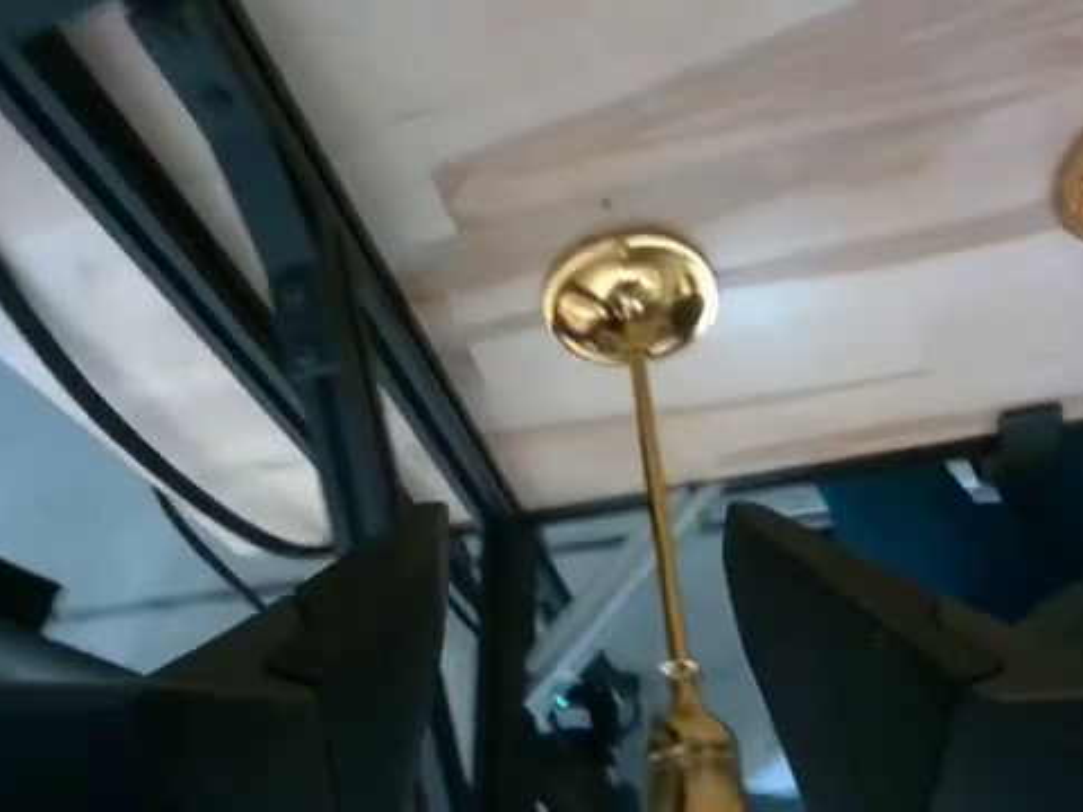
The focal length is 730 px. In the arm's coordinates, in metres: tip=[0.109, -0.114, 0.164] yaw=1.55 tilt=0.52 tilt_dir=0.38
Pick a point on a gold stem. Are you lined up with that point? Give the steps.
Gold stem: pixel (659, 508)
Spot straight below the gripper: (434, 60)
Offset right in the image: about 0.048 m
Offset up in the image: about -0.100 m
Image right, in the arm's axes = (cos(yaw), sin(yaw)) = (cos(1.55), sin(1.55)) = (0.021, 1.000)
Image up, in the arm's axes = (-sin(yaw), cos(yaw)) = (-1.000, 0.021)
Move = offset right * image right + offset up * image up = 0.048 * (0.021, 1.000) + (-0.100) * (-1.000, 0.021) = (0.101, 0.046) m
Goal = tip + move = (0.109, -0.114) + (0.101, 0.046) = (0.210, -0.068) m
Length of the move = sqrt(0.101^2 + 0.046^2) = 0.111 m
Lined up (within 0.02 m)? 0.111 >= 0.02, so no
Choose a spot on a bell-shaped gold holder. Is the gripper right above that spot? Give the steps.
Bell-shaped gold holder: pixel (628, 301)
Spot straight below the gripper: (434, 60)
Offset right in the image: about 0.066 m
Offset up in the image: about -0.091 m
Image right, in the arm's axes = (cos(yaw), sin(yaw)) = (cos(1.55), sin(1.55)) = (0.021, 1.000)
Image up, in the arm's axes = (-sin(yaw), cos(yaw)) = (-1.000, 0.021)
Move = offset right * image right + offset up * image up = 0.066 * (0.021, 1.000) + (-0.091) * (-1.000, 0.021) = (0.092, 0.064) m
Goal = tip + move = (0.109, -0.114) + (0.092, 0.064) = (0.201, -0.050) m
Length of the move = sqrt(0.092^2 + 0.064^2) = 0.112 m
Lined up (within 0.02 m)? 0.112 >= 0.02, so no
